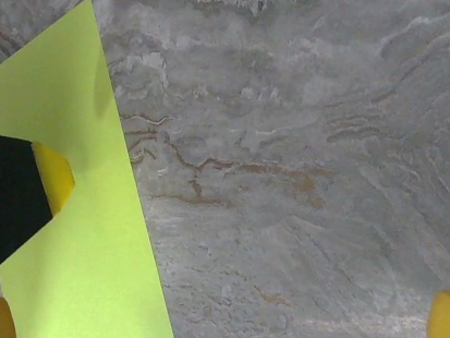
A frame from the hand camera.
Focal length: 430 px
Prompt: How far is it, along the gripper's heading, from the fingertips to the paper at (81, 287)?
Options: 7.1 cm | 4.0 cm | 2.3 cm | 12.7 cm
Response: 12.7 cm

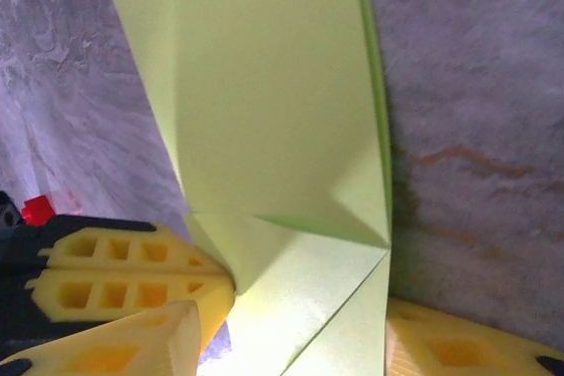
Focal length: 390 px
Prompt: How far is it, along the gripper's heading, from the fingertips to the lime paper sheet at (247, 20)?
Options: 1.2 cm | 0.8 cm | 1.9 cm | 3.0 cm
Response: 3.0 cm

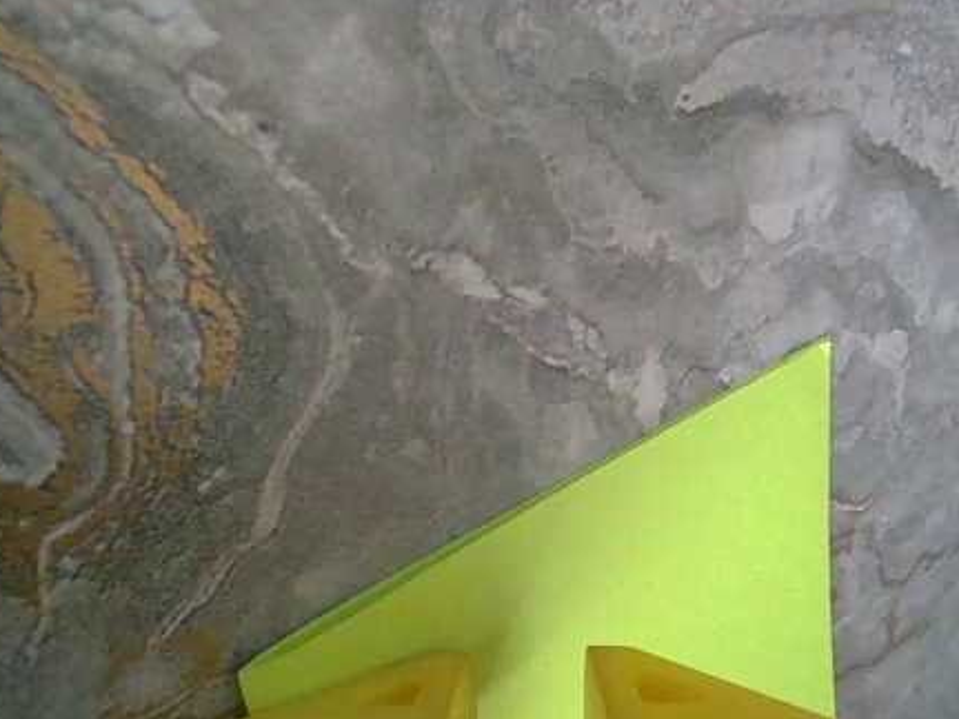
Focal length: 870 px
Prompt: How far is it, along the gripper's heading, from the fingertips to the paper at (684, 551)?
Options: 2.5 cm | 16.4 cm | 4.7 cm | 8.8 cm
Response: 2.5 cm

